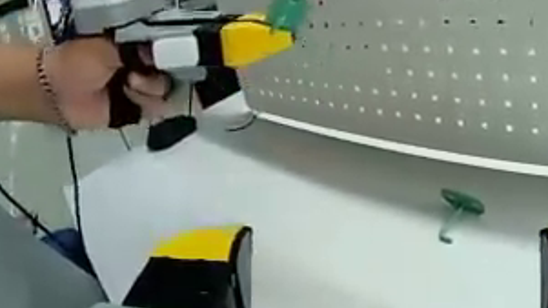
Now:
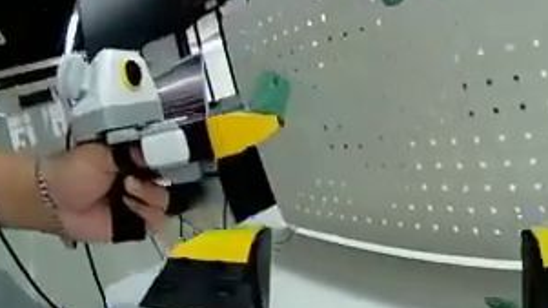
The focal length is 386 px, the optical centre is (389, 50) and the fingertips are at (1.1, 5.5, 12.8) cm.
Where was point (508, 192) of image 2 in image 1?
[475, 81]
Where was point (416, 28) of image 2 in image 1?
out of view
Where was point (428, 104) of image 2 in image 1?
out of view
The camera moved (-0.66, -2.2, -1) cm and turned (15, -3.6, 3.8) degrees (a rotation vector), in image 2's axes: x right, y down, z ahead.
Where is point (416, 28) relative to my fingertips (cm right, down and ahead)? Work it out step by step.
Same point in image 1: out of view, so can't triangulate
Depth by eye ≈ 36.8 cm
Right of the camera = (x − centre x) × depth / focal length = (416 − 389) × 36.8 / 386 = 2.6 cm
Down from the camera = (y − centre y) × depth / focal length = (28 − 50) × 36.8 / 386 = -2.1 cm
From the fingertips = (right, down, depth) − fingertips = (2.6, -2.1, 36.8) − (1.1, 5.5, 12.8) = (1.5, -7.6, 24.0) cm
Between the fingers? no
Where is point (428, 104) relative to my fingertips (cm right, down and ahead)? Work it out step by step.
Same point in image 1: out of view, so can't triangulate
Depth by eye ≈ 37.5 cm
Right of the camera = (x − centre x) × depth / focal length = (428 − 389) × 37.5 / 386 = 3.8 cm
Down from the camera = (y − centre y) × depth / focal length = (104 − 50) × 37.5 / 386 = 5.2 cm
From the fingertips = (right, down, depth) − fingertips = (3.8, 5.2, 37.5) − (1.1, 5.5, 12.8) = (2.7, -0.3, 24.7) cm
Between the fingers? no
